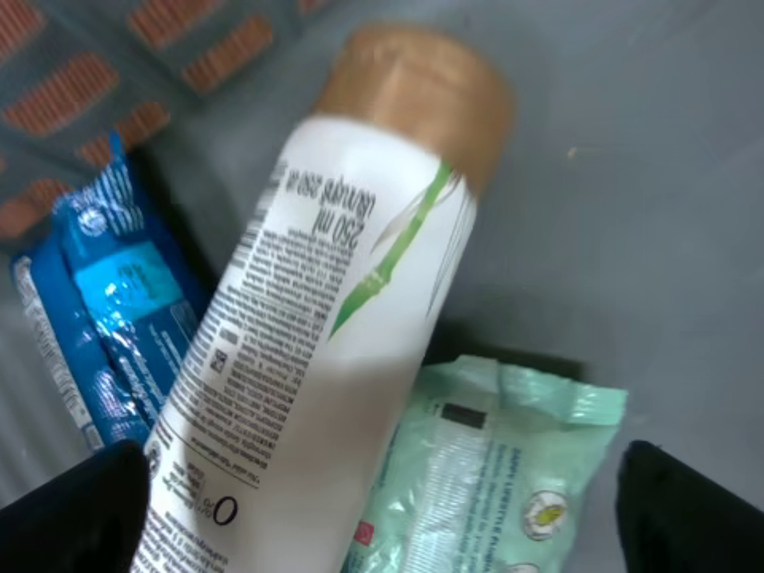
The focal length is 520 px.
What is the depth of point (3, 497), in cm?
17.5
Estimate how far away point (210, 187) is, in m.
0.17
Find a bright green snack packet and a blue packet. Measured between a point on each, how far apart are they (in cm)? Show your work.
Bright green snack packet: pixel (506, 430), depth ≈ 13.2 cm
Blue packet: pixel (142, 293), depth ≈ 13.7 cm
Offset across the image ≈ 10.2 cm
Depth offset = 13.7 - 13.2 = 0.5 cm
Total distance = √(offset across the image² + depth offset²) = √(10.2² + 0.5²) = 10.2 cm
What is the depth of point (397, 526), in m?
0.13
